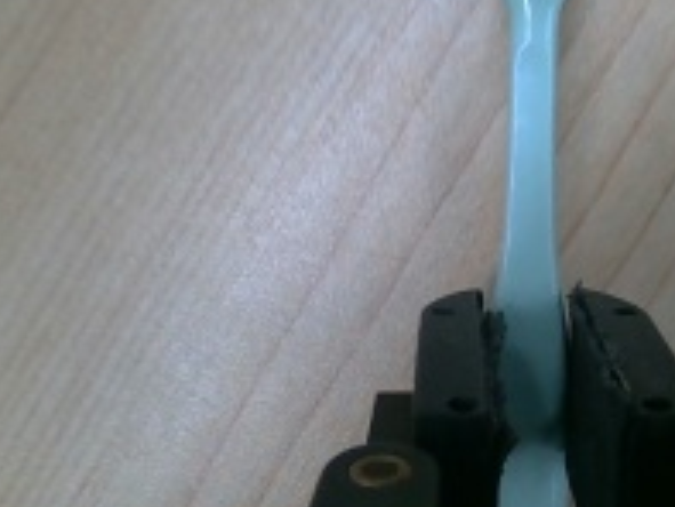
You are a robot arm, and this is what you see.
Operator: How far does the spot at <618, 80> lie from the point of view of this shot? No need to be exact.
Robot: 4 in
Operator: Please report the distance between the lens and the spot at <22, 152>. No need to be exact.
Robot: 5 in
Operator: Work out how far the spot at <248, 145> is from the spot at <546, 268>. No need to be exact.
Robot: 2 in
